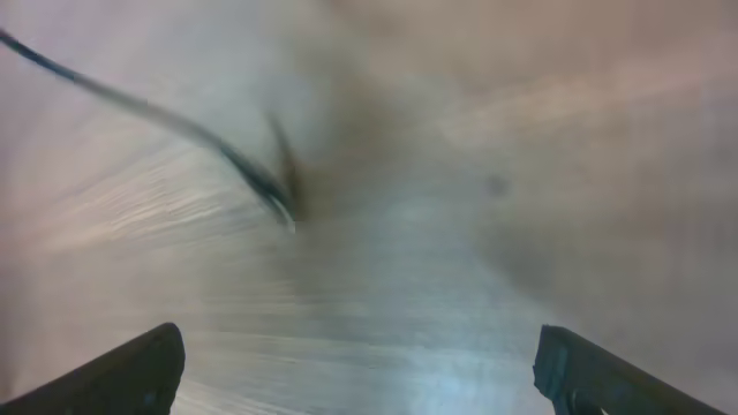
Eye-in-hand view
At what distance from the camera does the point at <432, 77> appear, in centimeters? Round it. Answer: 15 centimeters
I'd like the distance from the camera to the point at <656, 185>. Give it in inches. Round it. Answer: 4 inches
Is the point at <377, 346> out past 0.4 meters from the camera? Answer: nope
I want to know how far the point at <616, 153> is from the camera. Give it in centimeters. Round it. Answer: 12 centimeters
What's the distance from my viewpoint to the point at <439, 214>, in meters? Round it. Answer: 0.15 meters
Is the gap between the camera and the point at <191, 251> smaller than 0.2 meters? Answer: nope
